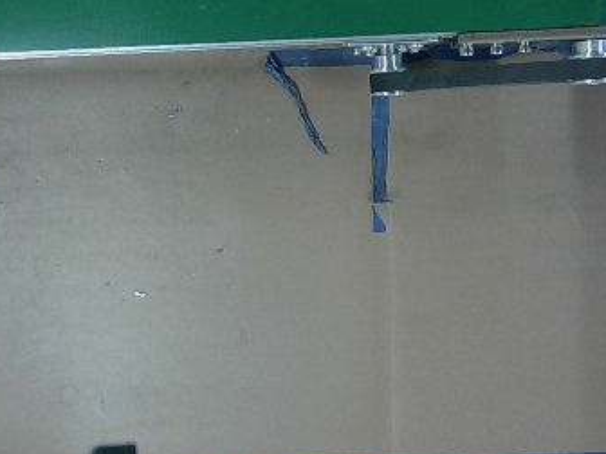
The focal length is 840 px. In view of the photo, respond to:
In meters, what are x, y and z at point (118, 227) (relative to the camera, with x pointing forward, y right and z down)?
(0.491, -0.107, 0.000)

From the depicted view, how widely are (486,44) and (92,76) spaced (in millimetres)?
224

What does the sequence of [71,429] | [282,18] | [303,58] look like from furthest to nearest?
1. [71,429]
2. [303,58]
3. [282,18]

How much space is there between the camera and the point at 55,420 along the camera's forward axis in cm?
50.6

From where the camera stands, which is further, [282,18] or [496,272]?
[496,272]

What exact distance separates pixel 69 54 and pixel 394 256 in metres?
0.211

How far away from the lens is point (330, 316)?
19.42 inches

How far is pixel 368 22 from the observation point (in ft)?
1.319

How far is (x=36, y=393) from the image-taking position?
1.653 ft

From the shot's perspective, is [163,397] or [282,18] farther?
[163,397]

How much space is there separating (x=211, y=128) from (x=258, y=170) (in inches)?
1.42

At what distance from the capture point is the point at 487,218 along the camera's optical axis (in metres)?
0.483

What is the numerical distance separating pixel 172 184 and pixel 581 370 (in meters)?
0.261

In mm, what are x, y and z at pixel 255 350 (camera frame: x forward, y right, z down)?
(497, -28, 72)

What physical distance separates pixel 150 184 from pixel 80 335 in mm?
98

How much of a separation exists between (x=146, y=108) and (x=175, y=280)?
0.101 m

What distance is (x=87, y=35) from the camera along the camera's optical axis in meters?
0.408

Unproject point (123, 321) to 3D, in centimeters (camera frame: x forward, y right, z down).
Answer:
(49.7, -10.4, 5.5)

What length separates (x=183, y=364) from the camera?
0.499 metres

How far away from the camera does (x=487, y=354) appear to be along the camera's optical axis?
493 mm

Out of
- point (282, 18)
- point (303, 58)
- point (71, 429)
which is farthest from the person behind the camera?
point (71, 429)

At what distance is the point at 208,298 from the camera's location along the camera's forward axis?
1.622 ft

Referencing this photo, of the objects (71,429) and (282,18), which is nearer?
(282,18)
